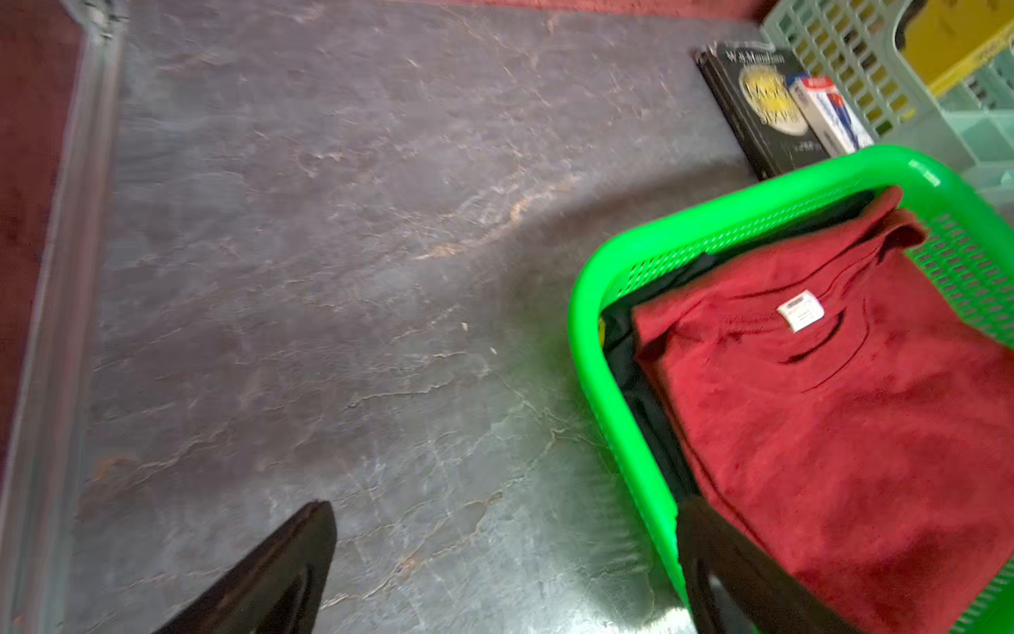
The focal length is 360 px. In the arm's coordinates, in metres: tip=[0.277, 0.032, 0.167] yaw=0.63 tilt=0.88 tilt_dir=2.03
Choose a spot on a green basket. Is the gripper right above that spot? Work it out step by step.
Green basket: pixel (688, 234)
Going straight down, the gripper lands at: (458, 490)
Error right in the image ≈ 0.141 m
Error up in the image ≈ 0.148 m
Image right, in the arm's axes = (cos(yaw), sin(yaw)) = (cos(0.63), sin(0.63)) = (0.808, 0.589)
Image up, in the arm's axes = (-sin(yaw), cos(yaw)) = (-0.589, 0.808)
Move = error right × image right + error up × image up = 0.141 × (0.808, 0.589) + 0.148 × (-0.589, 0.808) = (0.027, 0.203) m
Goal = tip + move = (0.277, 0.032) + (0.027, 0.203) = (0.304, 0.235) m
Length of the move = √(0.027² + 0.203²) = 0.205 m
Lined up (within 0.02 m)? 0.205 ≥ 0.02, so no
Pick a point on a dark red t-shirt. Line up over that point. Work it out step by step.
Dark red t-shirt: pixel (843, 426)
Going straight down, the gripper lands at: (458, 490)
Error right in the image ≈ 0.275 m
Error up in the image ≈ 0.037 m
Image right, in the arm's axes = (cos(yaw), sin(yaw)) = (cos(0.63), sin(0.63)) = (0.808, 0.589)
Image up, in the arm's axes = (-sin(yaw), cos(yaw)) = (-0.589, 0.808)
Move = error right × image right + error up × image up = 0.275 × (0.808, 0.589) + 0.037 × (-0.589, 0.808) = (0.200, 0.192) m
Goal = tip + move = (0.277, 0.032) + (0.200, 0.192) = (0.477, 0.224) m
Length of the move = √(0.200² + 0.192²) = 0.277 m
Lined up to begin with (within 0.02 m)? 0.277 ≥ 0.02, so no
